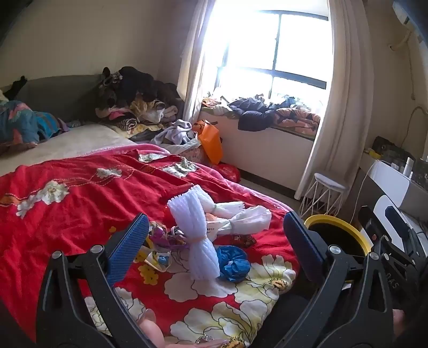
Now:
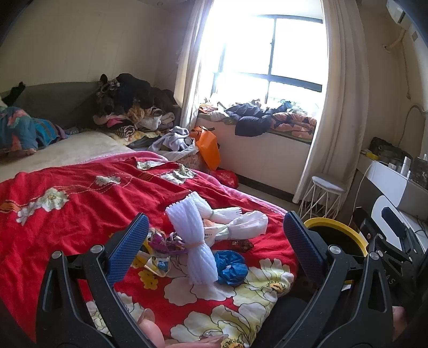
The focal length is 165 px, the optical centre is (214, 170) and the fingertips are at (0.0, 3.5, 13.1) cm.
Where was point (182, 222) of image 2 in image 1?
[184, 216]
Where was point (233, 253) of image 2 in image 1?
[235, 249]
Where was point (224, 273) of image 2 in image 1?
[226, 269]
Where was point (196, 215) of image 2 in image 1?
[199, 208]
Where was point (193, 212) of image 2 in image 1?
[195, 206]
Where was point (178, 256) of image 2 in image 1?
[179, 250]
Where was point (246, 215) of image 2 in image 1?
[249, 210]
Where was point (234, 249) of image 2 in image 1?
[237, 244]
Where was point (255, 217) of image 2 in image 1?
[258, 212]
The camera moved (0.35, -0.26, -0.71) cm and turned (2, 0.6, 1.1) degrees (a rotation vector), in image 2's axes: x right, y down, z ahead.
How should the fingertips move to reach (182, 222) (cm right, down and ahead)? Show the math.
Match in image 1: (184, 216)
Lens distortion: small
Without the rotation = (184, 216) rotated by (-2, -0.6, -1.1) degrees = (183, 223)
Parallax in x = 183 - 182 = 1 px, too small to triangulate
Estimated depth: about 24.8 cm
Right of the camera: about -4.9 cm
Down from the camera: about 8.2 cm
Offset = (right, down, depth) - fingertips = (-4.9, 8.2, 24.8) - (0.0, 3.5, 13.1) = (-4.9, 4.7, 11.7) cm
Would the fingertips close on that exact spot? no
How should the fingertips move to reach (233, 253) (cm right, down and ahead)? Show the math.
Match in image 1: (235, 249)
Lens distortion: small
Without the rotation = (235, 249) rotated by (-2, -0.6, -1.1) degrees = (235, 256)
Parallax in y = 256 - 253 = 3 px, too small to triangulate
Estimated depth: about 28.4 cm
Right of the camera: about 3.7 cm
Down from the camera: about 15.8 cm
Offset = (right, down, depth) - fingertips = (3.7, 15.8, 28.4) - (0.0, 3.5, 13.1) = (3.7, 12.3, 15.3) cm
Would the fingertips close on that exact spot? no
